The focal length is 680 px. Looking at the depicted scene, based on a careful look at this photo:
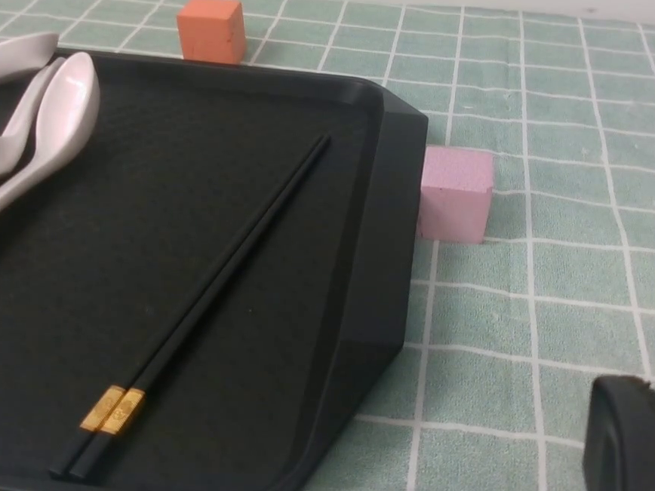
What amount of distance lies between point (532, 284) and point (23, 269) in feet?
0.776

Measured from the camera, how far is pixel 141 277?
1.055 ft

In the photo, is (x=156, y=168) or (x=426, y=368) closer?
(x=426, y=368)

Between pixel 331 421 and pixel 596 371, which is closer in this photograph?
pixel 331 421

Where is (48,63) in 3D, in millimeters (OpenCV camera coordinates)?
(-170, -111, 439)

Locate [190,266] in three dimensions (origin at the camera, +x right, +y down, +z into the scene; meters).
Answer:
(-0.064, 0.010, 0.326)

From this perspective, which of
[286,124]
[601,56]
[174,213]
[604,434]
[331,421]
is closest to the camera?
[604,434]

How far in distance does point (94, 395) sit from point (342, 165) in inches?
7.18

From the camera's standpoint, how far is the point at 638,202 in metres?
0.366

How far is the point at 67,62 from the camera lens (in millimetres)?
404

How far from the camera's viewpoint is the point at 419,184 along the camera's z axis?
0.325m

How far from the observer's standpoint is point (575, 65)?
48.4 centimetres

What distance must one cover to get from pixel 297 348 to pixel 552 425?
10.8 centimetres

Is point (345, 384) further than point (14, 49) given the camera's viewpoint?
No

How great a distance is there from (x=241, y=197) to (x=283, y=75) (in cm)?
11.3

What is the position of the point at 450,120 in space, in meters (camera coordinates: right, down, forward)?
(0.078, -0.079, 0.429)

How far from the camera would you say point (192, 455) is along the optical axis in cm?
25.5

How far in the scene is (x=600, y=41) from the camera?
1.686ft

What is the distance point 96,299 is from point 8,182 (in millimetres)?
87

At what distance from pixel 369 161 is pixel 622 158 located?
0.152 meters

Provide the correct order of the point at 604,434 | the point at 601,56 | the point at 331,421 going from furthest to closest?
the point at 601,56
the point at 331,421
the point at 604,434

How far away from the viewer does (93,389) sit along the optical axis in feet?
0.908

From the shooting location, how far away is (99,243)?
339 millimetres
